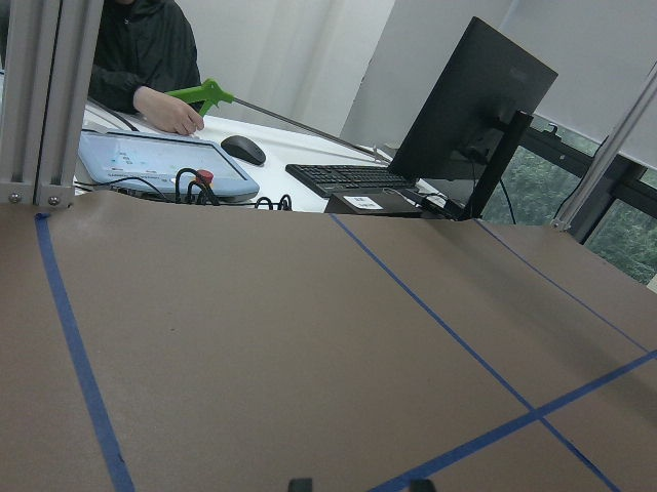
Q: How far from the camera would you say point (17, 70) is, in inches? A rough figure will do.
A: Approx. 15 inches.
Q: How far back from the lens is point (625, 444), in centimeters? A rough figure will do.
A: Approx. 51 centimeters.
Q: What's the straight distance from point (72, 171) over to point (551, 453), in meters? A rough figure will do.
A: Approx. 0.53 meters.
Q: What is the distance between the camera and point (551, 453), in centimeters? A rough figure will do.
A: Approx. 45 centimeters.
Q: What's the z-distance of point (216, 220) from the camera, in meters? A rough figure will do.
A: Approx. 0.58 meters.
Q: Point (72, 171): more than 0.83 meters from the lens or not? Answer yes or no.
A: No.
